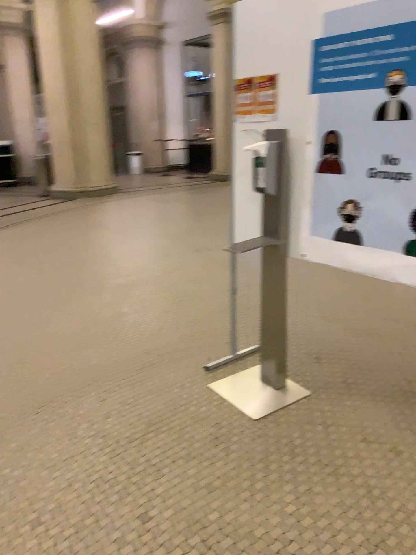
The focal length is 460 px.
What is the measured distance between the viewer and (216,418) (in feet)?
7.41

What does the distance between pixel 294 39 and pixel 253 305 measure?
2130 millimetres

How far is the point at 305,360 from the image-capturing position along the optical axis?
9.14ft

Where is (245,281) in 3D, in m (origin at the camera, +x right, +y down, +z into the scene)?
(0.35, 0.10, 4.27)

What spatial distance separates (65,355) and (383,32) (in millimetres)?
2442

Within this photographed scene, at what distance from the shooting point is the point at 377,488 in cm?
179

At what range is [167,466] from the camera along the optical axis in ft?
6.38

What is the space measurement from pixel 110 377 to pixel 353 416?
1.34m

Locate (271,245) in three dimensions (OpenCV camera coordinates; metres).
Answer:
(0.31, -0.13, 2.24)

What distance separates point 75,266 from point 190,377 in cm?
260

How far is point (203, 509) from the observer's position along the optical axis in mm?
1716

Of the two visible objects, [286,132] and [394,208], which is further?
[286,132]

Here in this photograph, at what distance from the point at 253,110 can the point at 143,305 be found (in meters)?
1.95

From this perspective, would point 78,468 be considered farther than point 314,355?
No

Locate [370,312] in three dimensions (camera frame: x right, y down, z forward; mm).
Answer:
(1243, 310, 3498)

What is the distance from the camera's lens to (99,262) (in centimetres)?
492

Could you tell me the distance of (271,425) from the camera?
86.3 inches

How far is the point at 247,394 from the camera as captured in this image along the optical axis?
244cm

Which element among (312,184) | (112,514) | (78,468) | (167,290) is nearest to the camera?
(112,514)

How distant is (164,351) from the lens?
2.96 meters

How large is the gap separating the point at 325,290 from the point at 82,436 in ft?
8.21

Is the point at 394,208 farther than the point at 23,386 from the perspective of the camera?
No

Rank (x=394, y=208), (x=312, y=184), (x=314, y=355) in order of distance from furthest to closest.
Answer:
(x=314, y=355) > (x=312, y=184) > (x=394, y=208)
